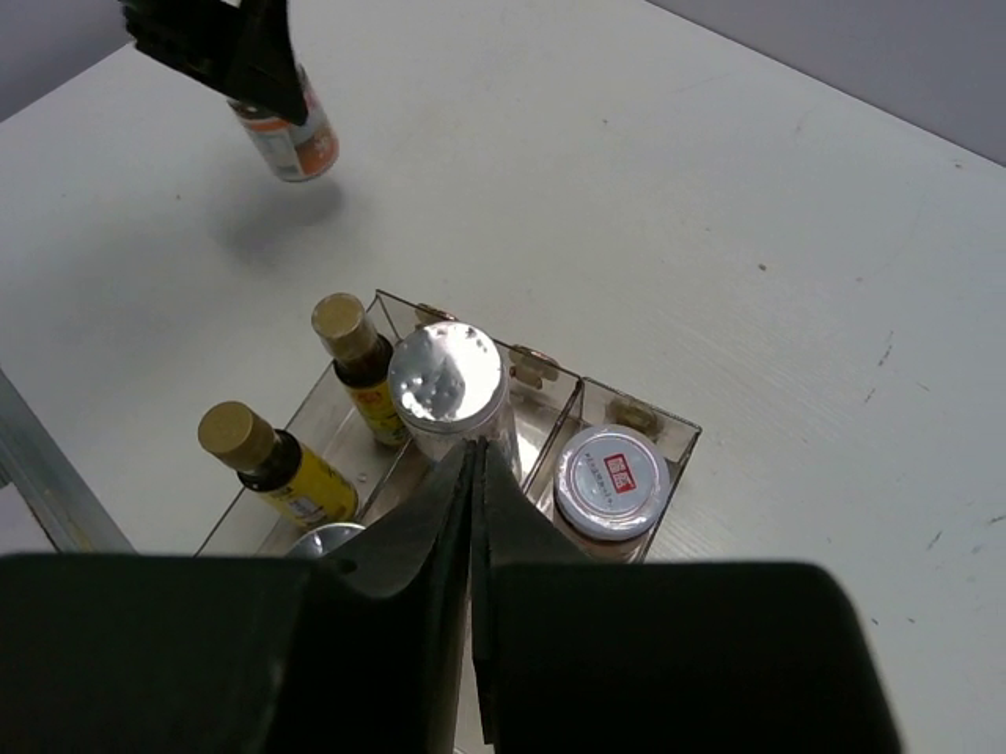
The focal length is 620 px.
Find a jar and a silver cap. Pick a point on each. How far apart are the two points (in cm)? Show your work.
Jar: pixel (448, 377), depth ≈ 30.0 cm
Silver cap: pixel (613, 475), depth ≈ 32.8 cm
Gap in the image plane ≈ 10.0 cm
Depth gap = 32.8 - 30.0 = 2.8 cm
Straight-line distance = sqrt(gap in the image plane^2 + depth gap^2) = sqrt(10.0^2 + 2.8^2) = 10.4 cm
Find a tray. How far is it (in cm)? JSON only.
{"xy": [249, 533], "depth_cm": 43.1}
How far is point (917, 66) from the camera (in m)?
0.510
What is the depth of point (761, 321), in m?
0.472
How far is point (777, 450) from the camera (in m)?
0.426
